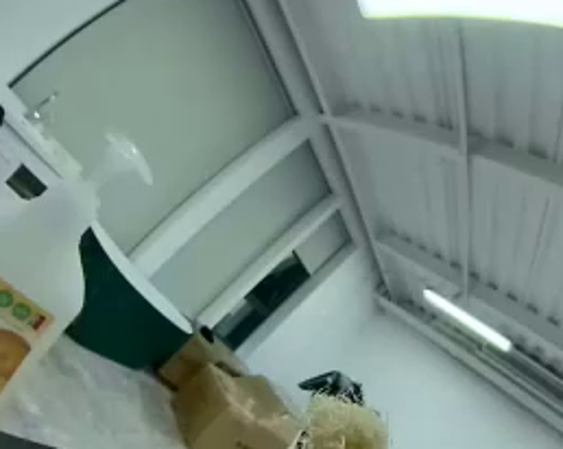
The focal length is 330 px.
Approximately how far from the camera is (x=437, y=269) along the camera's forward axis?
346.6 centimetres

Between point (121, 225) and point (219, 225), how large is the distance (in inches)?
35.77

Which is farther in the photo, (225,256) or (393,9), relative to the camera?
(225,256)

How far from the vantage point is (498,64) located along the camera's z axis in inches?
65.97

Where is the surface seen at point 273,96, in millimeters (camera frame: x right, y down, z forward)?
(-91, -1206, 3204)

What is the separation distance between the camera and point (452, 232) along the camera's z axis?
3.064 meters

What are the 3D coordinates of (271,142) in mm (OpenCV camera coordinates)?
(-99, -768, 3210)

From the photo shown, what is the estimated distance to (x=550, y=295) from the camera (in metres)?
2.317

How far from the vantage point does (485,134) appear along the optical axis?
2.068 m

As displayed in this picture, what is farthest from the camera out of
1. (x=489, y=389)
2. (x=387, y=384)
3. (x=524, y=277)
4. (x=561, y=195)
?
(x=387, y=384)

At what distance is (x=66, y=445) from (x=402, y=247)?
3.747 meters

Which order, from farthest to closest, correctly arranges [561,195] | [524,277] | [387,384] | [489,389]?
[387,384] → [489,389] → [524,277] → [561,195]

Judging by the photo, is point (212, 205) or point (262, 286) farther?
point (262, 286)

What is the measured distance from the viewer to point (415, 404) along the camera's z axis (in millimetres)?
3749

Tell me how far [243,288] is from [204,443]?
5.722ft

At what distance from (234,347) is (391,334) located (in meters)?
2.389

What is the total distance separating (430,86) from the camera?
2.230 metres

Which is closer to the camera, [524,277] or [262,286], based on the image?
[524,277]

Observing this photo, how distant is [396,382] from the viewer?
13.426 ft

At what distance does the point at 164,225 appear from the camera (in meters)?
2.950

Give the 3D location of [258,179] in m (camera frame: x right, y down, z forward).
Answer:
(-0.227, -0.444, 3.397)

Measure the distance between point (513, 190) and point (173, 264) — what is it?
297.3 centimetres

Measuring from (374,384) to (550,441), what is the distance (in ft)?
8.399
